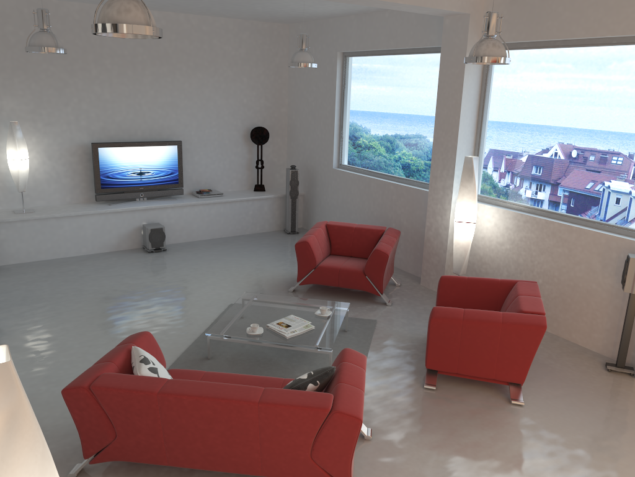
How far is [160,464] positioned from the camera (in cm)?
343

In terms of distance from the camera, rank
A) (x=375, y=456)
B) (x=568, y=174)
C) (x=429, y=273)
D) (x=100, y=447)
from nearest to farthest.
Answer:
(x=100, y=447) → (x=375, y=456) → (x=568, y=174) → (x=429, y=273)

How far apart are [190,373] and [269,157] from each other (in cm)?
641

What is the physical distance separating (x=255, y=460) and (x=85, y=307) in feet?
12.1

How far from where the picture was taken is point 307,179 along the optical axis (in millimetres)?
9654

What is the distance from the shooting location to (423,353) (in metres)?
5.37

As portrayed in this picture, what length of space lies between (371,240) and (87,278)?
3.67 m

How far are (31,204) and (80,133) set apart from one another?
1.26 meters

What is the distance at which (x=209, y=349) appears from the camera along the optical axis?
5057 millimetres

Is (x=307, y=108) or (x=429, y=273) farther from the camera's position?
(x=307, y=108)

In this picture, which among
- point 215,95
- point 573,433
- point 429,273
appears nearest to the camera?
point 573,433

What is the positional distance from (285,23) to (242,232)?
368 centimetres

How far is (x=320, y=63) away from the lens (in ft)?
29.2

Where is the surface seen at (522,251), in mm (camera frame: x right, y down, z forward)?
(2274, 141, 6101)

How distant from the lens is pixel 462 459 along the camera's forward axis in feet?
12.6

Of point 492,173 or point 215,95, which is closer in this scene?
point 492,173

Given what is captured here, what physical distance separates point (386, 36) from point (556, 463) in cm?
574

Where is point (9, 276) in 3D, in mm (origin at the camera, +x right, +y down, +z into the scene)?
(-3954, 482, 7063)

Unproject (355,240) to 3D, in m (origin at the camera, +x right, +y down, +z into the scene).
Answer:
(0.48, 0.03, 7.10)

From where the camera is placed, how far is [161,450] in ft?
11.1

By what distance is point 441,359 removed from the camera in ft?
15.5

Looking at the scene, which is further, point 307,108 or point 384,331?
point 307,108

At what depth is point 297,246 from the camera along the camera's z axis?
21.8ft
